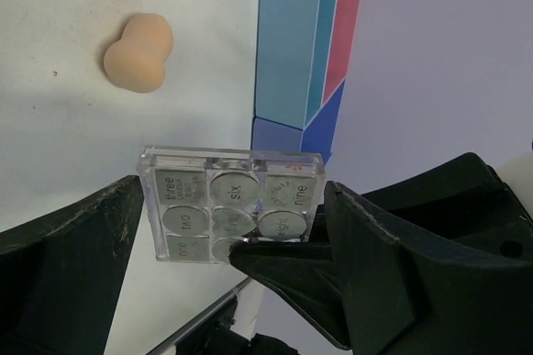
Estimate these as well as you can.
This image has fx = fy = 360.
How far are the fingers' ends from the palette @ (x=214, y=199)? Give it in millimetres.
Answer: 10 mm
